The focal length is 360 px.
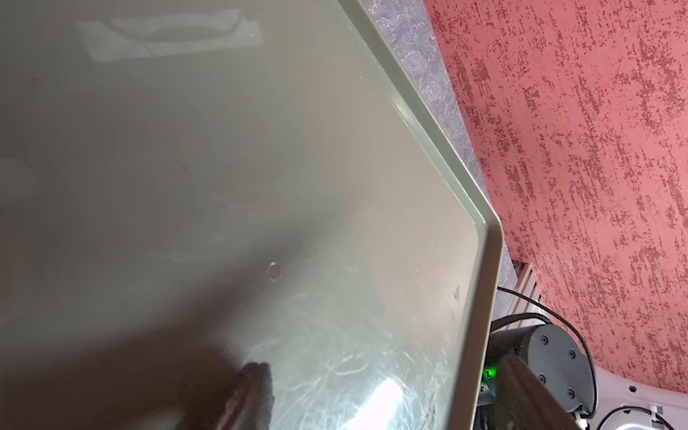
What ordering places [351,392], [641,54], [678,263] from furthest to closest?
[678,263]
[641,54]
[351,392]

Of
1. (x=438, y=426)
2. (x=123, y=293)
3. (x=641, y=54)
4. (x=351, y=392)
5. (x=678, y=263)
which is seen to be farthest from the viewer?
(x=678, y=263)

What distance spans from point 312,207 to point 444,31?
2.112ft

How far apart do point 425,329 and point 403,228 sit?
0.042 m

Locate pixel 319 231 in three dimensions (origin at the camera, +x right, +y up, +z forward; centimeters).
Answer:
(-0.8, -0.5, 12.6)

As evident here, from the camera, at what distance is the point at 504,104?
2.075 ft

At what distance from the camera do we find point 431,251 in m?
0.168

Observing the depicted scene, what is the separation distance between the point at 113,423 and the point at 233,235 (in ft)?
0.146

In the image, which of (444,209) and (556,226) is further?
(556,226)

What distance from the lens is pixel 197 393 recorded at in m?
0.099

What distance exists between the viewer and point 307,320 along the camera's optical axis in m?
0.122

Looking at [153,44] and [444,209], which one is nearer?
[153,44]

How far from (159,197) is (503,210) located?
29.05 inches

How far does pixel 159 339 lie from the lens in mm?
95

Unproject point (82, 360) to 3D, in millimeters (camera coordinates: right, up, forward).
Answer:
(-53, -27, 85)

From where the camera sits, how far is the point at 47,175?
0.081 metres

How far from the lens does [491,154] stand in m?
0.691

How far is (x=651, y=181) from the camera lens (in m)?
0.538

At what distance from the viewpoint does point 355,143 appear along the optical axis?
0.460 feet

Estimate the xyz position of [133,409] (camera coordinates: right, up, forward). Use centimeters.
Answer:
(-4.5, -3.9, 9.0)

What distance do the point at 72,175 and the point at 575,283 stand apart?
32.19 inches

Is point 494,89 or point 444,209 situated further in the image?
point 494,89

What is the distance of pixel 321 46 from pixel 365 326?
99 millimetres
